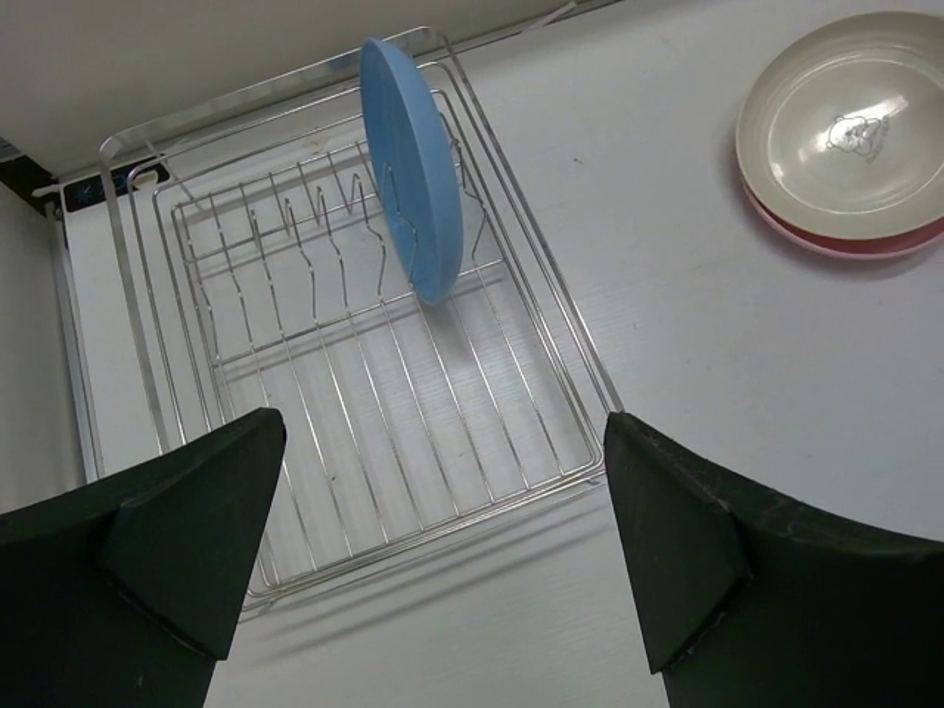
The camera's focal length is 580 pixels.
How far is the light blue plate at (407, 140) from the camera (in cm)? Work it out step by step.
Real size: about 17.6 cm
Edge pixels: (385, 43), (443, 299)
Size in pixels = sqrt((443 - 385)^2 + (299 - 43)^2) = 262 px
Depth = focal length * real size / size in pixels = 580 * 17.6 / 262 = 39.0 cm
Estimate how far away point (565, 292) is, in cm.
52.6
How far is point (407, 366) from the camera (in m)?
0.518
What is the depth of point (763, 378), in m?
0.495
